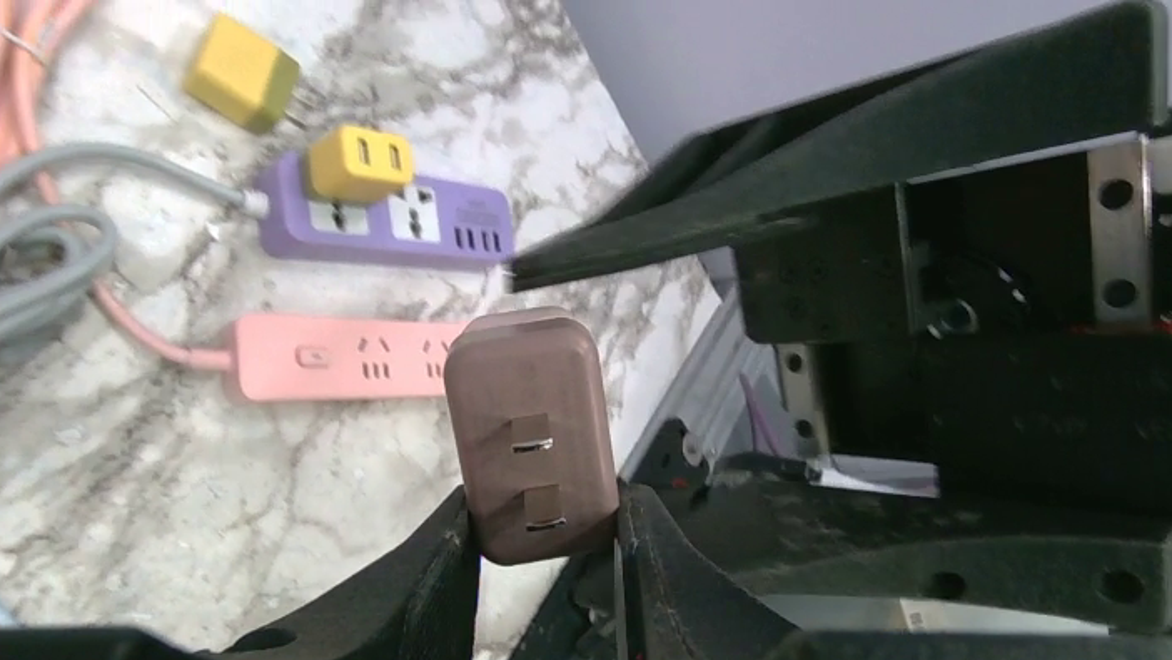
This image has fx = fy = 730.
Input: If something struck the pink power strip seen at <306, 358> on its left as seen in the photo, would the pink power strip seen at <306, 358> move toward the edge or the middle of the frame?
A. the middle
B. the edge
Output: A
Input: If the pink power strip seen at <306, 358> were nudged slightly rightward in the image, would it get farther sideways from the plug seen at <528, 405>?
A. yes
B. no
Output: B
Input: With equal real widths, which would appear wider in the image: the purple socket strip seen at <439, 226> or the plug?
A. the plug
B. the purple socket strip
Output: A
